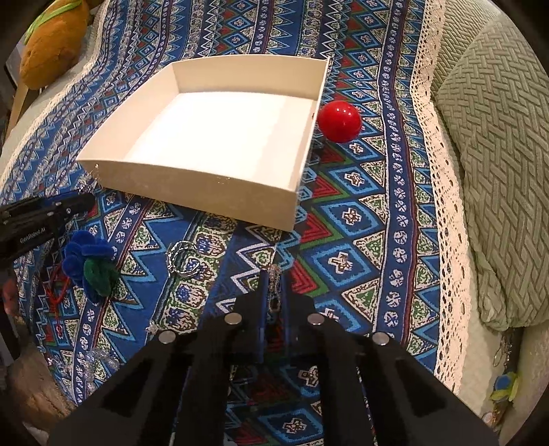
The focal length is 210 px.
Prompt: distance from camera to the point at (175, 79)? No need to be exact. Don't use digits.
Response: Twenty-one centimetres.

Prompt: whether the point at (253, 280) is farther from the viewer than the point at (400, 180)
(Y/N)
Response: N.

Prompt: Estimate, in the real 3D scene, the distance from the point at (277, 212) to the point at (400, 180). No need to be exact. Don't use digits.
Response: Twelve centimetres.

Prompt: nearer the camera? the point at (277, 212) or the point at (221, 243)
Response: The point at (277, 212).

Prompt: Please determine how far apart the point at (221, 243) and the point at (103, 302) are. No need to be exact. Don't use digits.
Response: Eleven centimetres.

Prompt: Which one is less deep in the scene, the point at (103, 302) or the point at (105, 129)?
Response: The point at (103, 302).

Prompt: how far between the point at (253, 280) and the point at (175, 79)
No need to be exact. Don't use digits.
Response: Twenty-seven centimetres.

